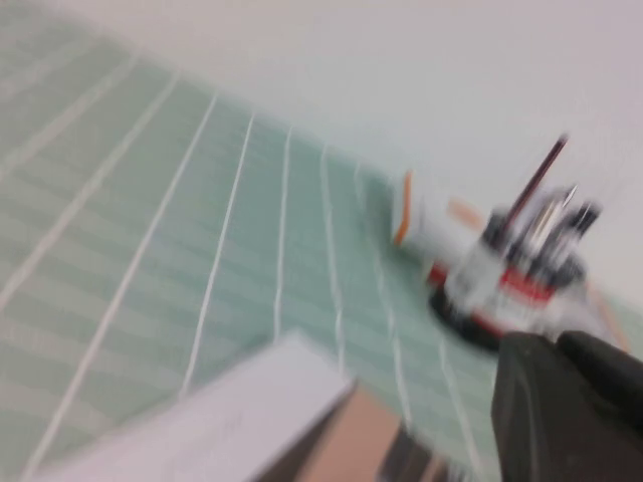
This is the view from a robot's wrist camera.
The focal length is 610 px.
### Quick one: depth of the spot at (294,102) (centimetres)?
75.6 cm

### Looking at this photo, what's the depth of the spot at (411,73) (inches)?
28.9 in

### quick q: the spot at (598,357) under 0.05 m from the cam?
no

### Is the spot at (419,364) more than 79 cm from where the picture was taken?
no

